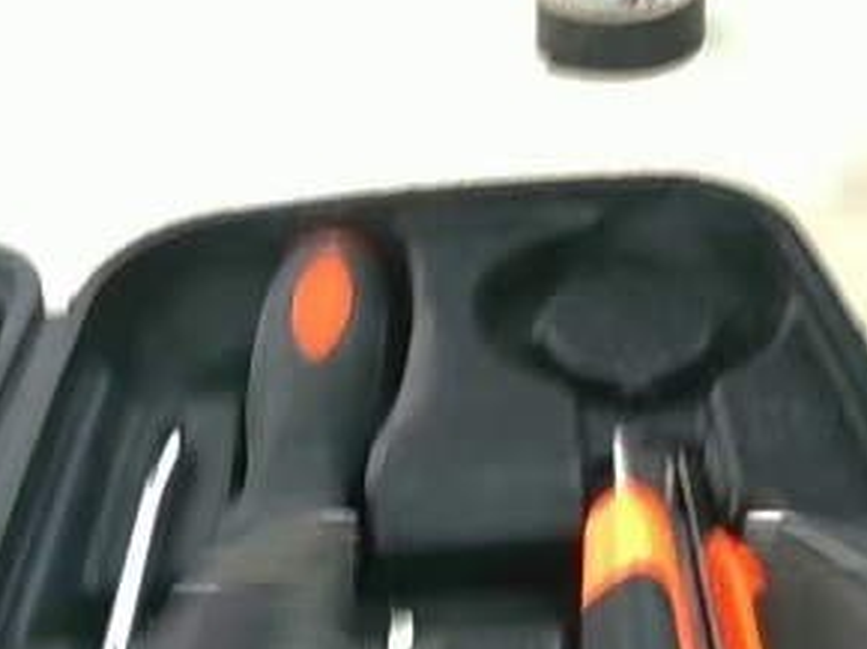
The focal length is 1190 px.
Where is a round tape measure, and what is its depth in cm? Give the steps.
Location: (623, 10)
Opposite edges: (539, 13), (704, 13)
Size in pixels = 704 − 539 = 165 px
True size ≈ 4.7 cm
Distance from the camera = focal length × true size ÷ size in pixels = 1190 × 4.7 ÷ 165 = 33.9 cm
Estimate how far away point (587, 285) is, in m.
0.230
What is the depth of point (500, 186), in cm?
23.7
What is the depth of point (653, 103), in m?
0.320
